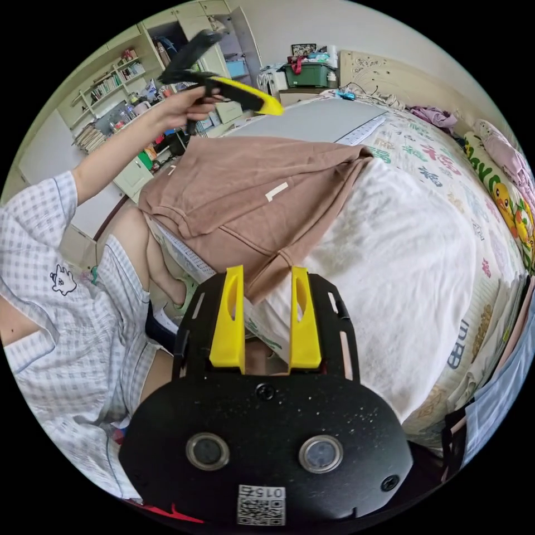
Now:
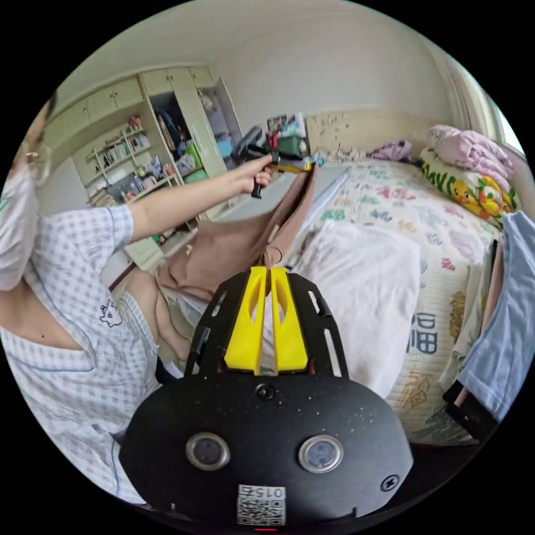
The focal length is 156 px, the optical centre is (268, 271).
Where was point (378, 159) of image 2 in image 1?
[418, 116]
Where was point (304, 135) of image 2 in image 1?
[335, 66]
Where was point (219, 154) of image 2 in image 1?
[228, 73]
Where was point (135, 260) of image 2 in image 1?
[127, 192]
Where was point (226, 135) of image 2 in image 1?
[238, 56]
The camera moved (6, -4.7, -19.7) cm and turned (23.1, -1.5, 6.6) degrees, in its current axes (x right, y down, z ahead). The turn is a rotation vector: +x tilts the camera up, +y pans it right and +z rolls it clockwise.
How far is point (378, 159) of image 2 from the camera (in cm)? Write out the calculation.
In image 1: (418, 116)
Lens distortion: too large to triangulate
Depth ≈ 168.8 cm
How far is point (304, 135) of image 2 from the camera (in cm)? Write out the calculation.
In image 1: (335, 66)
Lens distortion: too large to triangulate
Depth ≈ 229.1 cm
